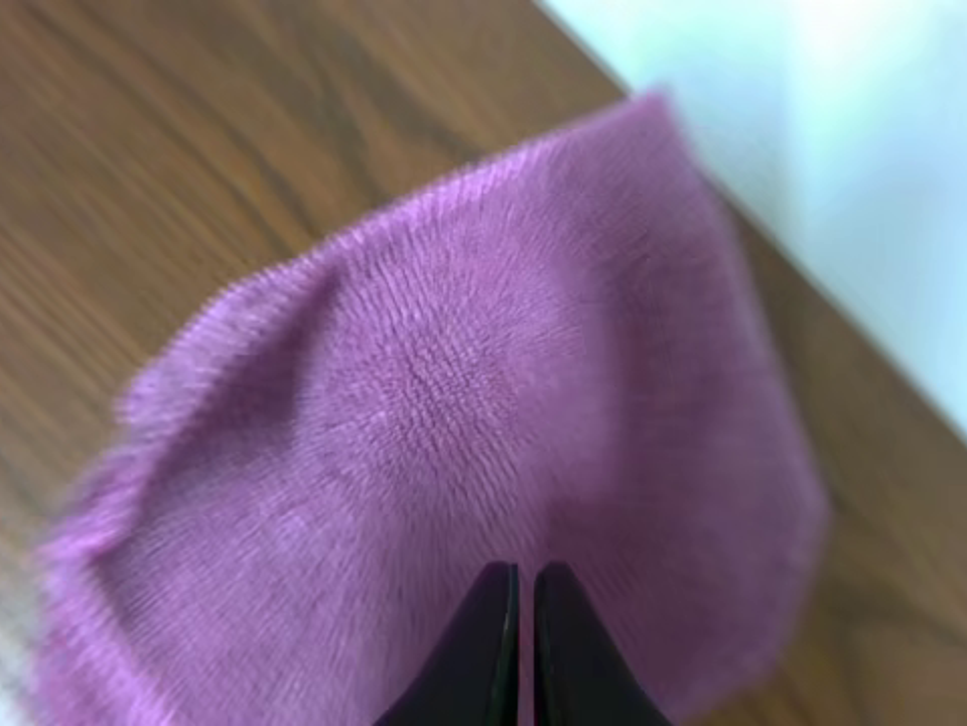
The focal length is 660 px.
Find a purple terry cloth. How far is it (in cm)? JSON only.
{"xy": [480, 390], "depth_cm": 22.6}
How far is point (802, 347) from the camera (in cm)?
27.5
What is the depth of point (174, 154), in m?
0.226
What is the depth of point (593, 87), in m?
0.277
